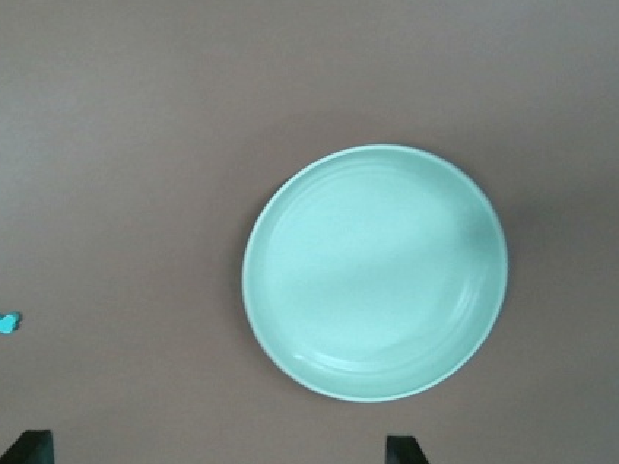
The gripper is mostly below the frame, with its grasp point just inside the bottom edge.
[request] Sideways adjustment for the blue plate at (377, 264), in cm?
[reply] 10.3 cm right
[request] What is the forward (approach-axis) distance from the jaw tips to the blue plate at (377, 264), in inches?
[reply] Approx. 10.9 in
